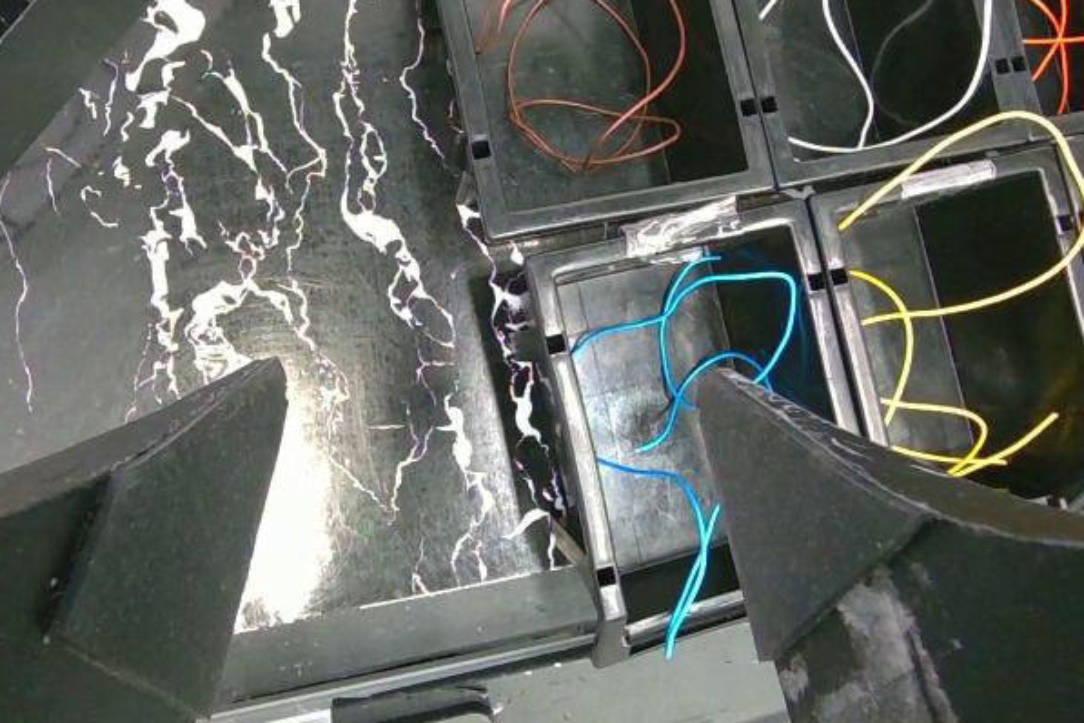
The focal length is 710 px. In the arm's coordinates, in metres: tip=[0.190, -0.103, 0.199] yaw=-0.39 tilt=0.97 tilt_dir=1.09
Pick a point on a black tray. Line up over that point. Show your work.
Black tray: at (581, 59)
Going straight down, the gripper lands at: (446, 372)
Offset right in the picture ~ 0.064 m
Offset up in the picture ~ 0.157 m
Picture right, in the arm's axes = (cos(yaw), sin(yaw)) = (cos(-0.39), sin(-0.39)) = (0.925, -0.380)
Picture up, in the arm's axes = (-sin(yaw), cos(yaw)) = (0.380, 0.925)
Move = offset right * picture right + offset up * picture up = 0.064 * (0.925, -0.380) + 0.157 * (0.380, 0.925) = (0.119, 0.121) m
Goal = tip + move = (0.190, -0.103) + (0.119, 0.121) = (0.309, 0.018) m
Length of the move = sqrt(0.119**2 + 0.121**2) = 0.170 m
Lined up to begin with (within 0.02 m)? 0.170 >= 0.02, so no
